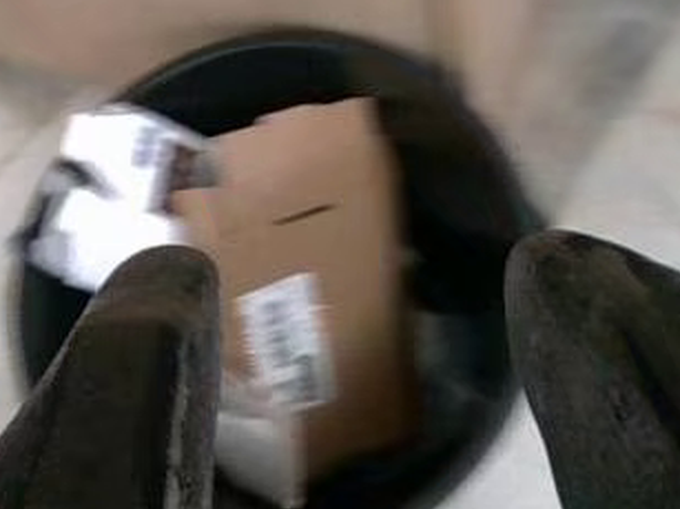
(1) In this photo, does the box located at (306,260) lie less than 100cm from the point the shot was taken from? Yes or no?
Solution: Yes
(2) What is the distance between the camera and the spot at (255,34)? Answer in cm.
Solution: 55.3cm
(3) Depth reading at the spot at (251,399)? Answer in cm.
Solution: 58.3cm
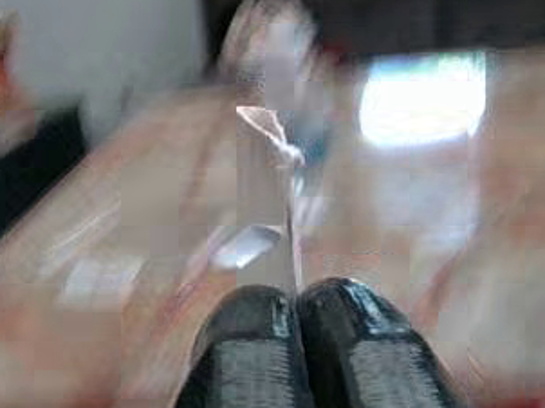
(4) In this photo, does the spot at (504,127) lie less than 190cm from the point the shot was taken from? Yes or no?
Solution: Yes
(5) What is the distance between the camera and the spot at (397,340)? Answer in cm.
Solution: 7.3cm
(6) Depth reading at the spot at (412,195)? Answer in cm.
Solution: 58.4cm
